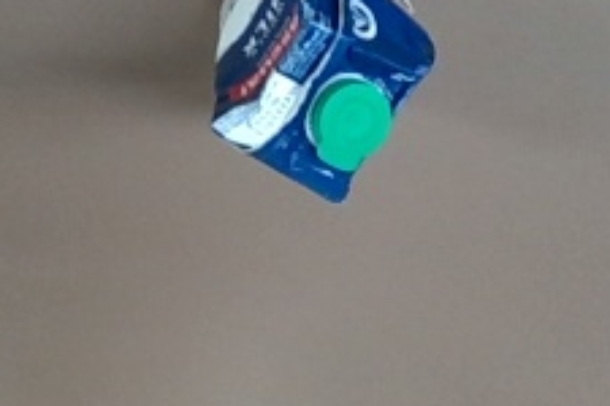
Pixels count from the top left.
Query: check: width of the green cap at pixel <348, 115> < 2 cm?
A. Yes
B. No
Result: B. No
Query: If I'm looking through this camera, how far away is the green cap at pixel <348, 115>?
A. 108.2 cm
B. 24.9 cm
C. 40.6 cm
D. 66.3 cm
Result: C. 40.6 cm
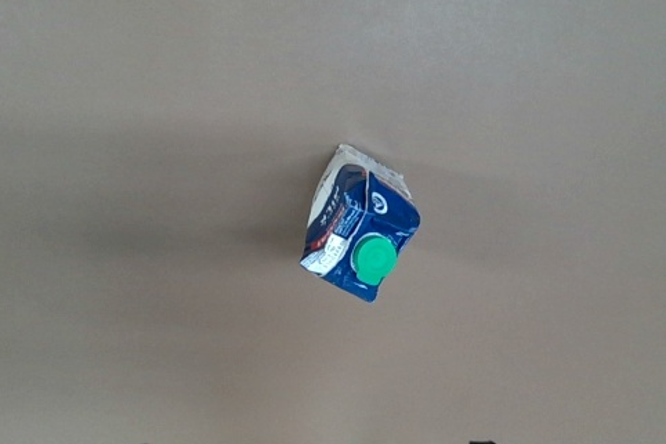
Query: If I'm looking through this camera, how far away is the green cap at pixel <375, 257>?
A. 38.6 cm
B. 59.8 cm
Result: A. 38.6 cm
